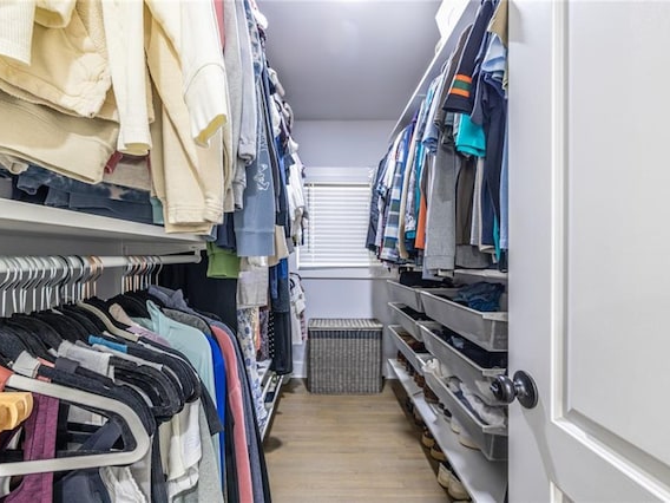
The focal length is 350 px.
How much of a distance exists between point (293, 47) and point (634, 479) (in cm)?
228

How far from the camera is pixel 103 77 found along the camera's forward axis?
0.53m

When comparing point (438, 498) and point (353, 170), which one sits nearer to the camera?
point (438, 498)

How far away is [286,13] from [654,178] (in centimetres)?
187

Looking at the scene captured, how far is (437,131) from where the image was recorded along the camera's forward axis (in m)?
1.23

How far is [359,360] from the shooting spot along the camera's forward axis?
2.83 metres

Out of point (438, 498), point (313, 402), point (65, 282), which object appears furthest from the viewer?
point (313, 402)

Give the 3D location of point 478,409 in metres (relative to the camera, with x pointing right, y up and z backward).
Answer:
(0.43, -0.48, -1.10)

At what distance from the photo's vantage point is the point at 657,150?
446 millimetres

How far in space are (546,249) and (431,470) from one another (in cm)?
161

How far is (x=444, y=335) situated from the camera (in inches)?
60.7

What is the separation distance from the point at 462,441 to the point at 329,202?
2.24 metres

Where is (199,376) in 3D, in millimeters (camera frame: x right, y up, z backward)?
(-328, -301, -844)

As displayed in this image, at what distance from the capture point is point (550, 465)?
2.10 ft

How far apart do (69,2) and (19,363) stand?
53cm

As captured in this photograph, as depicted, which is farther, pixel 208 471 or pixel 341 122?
pixel 341 122

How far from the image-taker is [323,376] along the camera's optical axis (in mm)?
2821

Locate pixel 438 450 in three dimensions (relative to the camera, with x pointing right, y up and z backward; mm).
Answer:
(517, -1003, -1812)

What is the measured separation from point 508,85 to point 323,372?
2.46 metres

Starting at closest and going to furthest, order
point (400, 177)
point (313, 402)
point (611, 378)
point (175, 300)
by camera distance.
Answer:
1. point (611, 378)
2. point (175, 300)
3. point (400, 177)
4. point (313, 402)

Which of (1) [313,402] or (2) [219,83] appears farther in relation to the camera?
(1) [313,402]

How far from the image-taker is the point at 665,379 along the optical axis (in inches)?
17.0

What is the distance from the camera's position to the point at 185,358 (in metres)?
0.77
